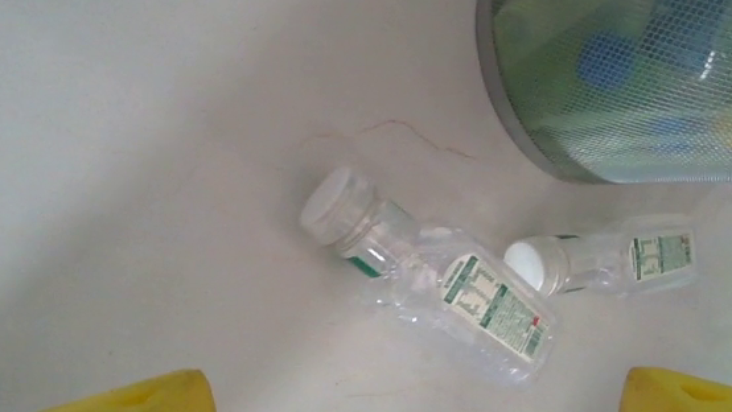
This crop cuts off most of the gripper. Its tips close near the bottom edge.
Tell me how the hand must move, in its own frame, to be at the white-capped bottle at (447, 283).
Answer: right 1.8 cm, down 8.4 cm, forward 15.8 cm
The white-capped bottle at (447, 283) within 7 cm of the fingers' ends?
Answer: nope
